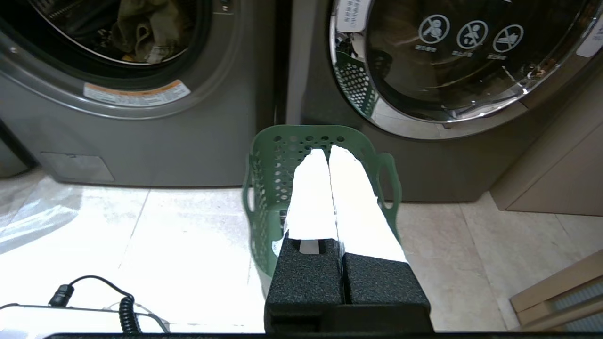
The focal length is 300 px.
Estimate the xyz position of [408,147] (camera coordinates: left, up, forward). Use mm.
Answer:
(-269, 60, 787)

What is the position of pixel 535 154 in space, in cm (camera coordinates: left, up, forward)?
(-66.1, 4.7, 86.2)

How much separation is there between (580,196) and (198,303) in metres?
1.147

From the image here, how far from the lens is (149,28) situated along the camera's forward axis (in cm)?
75.8

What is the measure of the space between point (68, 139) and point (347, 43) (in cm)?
72.2

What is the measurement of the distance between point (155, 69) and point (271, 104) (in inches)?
11.02

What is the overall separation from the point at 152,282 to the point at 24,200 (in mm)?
478

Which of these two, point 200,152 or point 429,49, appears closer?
point 429,49

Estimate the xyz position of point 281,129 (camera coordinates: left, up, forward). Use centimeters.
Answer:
(5.1, 9.7, 71.8)

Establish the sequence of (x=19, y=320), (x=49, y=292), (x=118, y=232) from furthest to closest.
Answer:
1. (x=118, y=232)
2. (x=49, y=292)
3. (x=19, y=320)

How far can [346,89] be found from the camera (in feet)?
2.150

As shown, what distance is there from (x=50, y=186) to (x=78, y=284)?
0.349 meters

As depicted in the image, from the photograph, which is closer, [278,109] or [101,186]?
[278,109]

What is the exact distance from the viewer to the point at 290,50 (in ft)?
2.049

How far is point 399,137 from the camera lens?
2.487 feet

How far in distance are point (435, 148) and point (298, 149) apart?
354mm

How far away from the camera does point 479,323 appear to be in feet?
2.503

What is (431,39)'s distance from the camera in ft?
1.877

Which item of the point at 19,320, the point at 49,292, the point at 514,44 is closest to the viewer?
the point at 19,320

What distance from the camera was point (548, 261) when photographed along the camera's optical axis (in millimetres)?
903

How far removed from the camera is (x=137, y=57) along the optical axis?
78.5cm

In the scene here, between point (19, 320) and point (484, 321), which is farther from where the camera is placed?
point (484, 321)

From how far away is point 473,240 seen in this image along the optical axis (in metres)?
0.927
